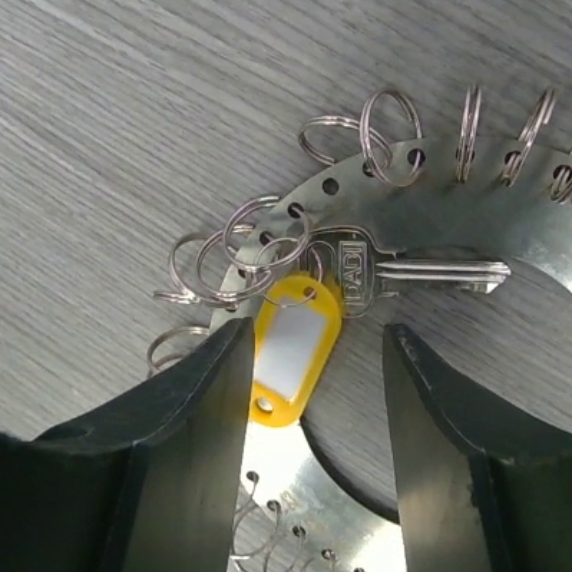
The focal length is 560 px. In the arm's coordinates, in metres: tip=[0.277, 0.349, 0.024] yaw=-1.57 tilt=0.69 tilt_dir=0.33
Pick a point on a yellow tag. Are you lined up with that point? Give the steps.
Yellow tag: pixel (293, 361)
Where the gripper would land if it went straight down: (317, 334)
Gap right in the image: about -0.007 m
Gap up in the image: about -0.009 m
Image right, in the arm's axes = (cos(yaw), sin(yaw)) = (cos(-1.57), sin(-1.57)) = (0.001, -1.000)
Image up, in the arm's axes = (-sin(yaw), cos(yaw)) = (1.000, 0.001)
Move = gap right * image right + gap up * image up = -0.007 * (0.001, -1.000) + (-0.009) * (1.000, 0.001) = (-0.009, 0.007) m
Goal = tip + move = (0.277, 0.349) + (-0.009, 0.007) = (0.268, 0.356) m
Length of the move = sqrt((-0.009)^2 + 0.007^2) = 0.011 m
Lined up (within 0.02 m)? 0.011 < 0.02, so yes
